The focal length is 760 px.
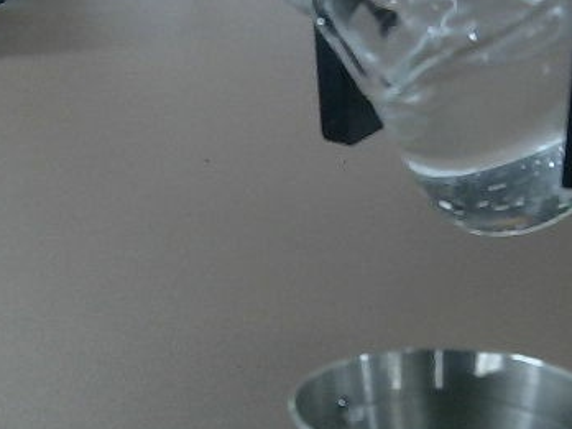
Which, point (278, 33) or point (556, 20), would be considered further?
point (278, 33)

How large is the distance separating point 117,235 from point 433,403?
36.4 centimetres

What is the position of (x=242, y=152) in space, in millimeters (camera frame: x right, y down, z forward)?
(-28, -41, 511)

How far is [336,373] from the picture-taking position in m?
0.123

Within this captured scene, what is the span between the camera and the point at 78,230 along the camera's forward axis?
48.5 centimetres

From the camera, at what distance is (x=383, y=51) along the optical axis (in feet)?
0.400

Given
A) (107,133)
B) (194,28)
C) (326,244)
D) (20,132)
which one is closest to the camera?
(326,244)

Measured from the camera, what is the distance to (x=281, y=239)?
42.6 cm

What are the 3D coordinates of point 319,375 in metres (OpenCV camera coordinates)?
(0.005, 0.026, 0.120)

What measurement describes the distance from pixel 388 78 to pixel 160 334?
29.3cm

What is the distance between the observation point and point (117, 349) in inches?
15.39

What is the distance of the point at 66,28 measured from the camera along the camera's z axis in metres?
0.766

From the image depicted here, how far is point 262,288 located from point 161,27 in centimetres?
39.0

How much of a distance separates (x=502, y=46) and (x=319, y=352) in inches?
10.05

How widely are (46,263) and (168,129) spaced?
14.2 centimetres

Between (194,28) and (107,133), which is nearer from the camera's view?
(107,133)

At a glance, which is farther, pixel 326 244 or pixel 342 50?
pixel 326 244

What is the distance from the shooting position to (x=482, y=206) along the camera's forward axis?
5.17 inches

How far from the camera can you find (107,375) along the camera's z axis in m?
0.378

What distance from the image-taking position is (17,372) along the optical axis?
15.64 inches

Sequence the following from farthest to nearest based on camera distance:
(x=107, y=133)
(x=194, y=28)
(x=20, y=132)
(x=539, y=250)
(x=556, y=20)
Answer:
1. (x=194, y=28)
2. (x=20, y=132)
3. (x=107, y=133)
4. (x=539, y=250)
5. (x=556, y=20)

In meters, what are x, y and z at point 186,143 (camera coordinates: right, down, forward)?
(-0.067, -0.048, 0.537)

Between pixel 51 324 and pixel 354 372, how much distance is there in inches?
12.79
